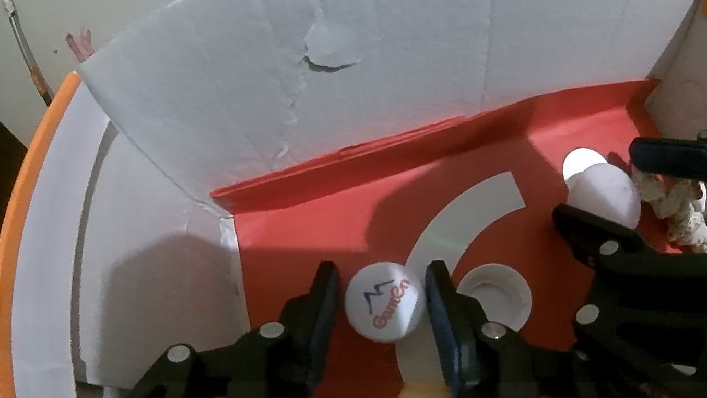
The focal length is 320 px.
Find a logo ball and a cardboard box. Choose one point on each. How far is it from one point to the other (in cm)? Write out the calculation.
Logo ball: at (384, 310), depth ≈ 10.6 cm
Cardboard box: at (392, 46), depth ≈ 9.7 cm
Offset in the image plane ≈ 8.9 cm
Depth offset = 10.6 - 9.7 = 0.9 cm
Distance = √(offset in the image plane² + depth offset²) = √(8.9² + 0.9²) = 8.9 cm
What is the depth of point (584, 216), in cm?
10.9
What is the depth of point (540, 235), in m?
0.130
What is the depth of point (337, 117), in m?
0.115
